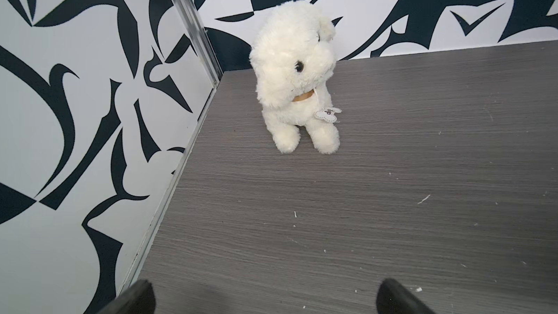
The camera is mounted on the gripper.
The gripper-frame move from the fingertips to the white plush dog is 1.6 inches to the right, 2.4 inches up and 10.1 inches forward.
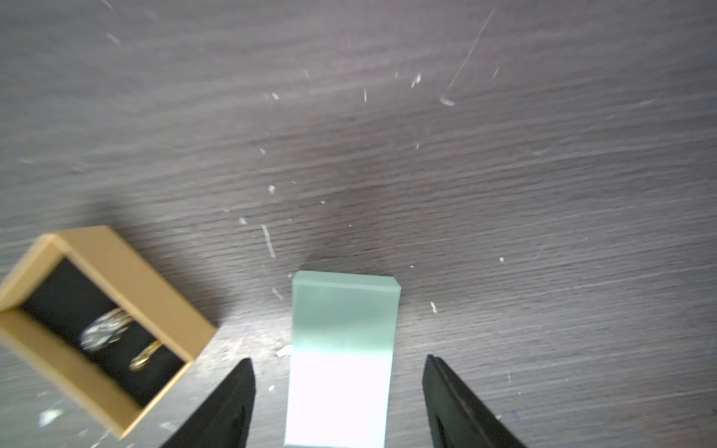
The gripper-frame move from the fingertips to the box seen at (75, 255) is 4.6 inches to the left, 1.2 inches up and 1.0 inches forward.
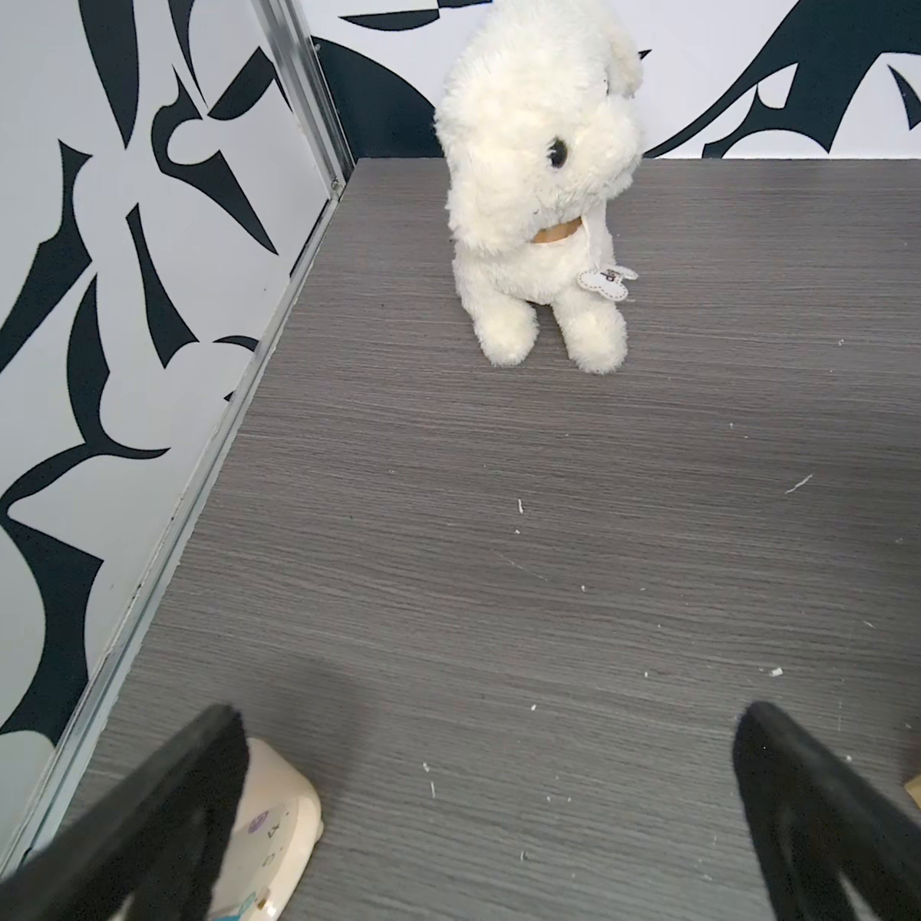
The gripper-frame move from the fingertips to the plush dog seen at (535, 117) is 1.1 inches to the right, 4.2 inches up and 9.4 inches forward.
